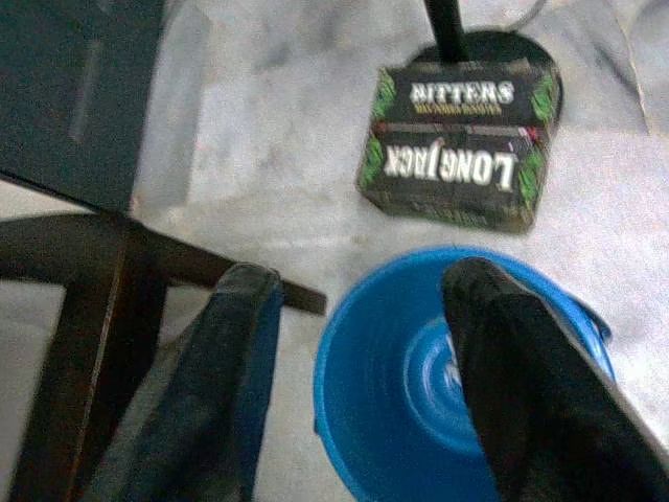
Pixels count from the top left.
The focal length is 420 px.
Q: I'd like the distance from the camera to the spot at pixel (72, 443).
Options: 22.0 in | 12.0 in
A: 12.0 in
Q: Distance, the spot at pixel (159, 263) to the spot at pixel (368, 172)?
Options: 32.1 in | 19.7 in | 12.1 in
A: 12.1 in
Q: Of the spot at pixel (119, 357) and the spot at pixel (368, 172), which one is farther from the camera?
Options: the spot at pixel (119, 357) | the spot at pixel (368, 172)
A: the spot at pixel (368, 172)
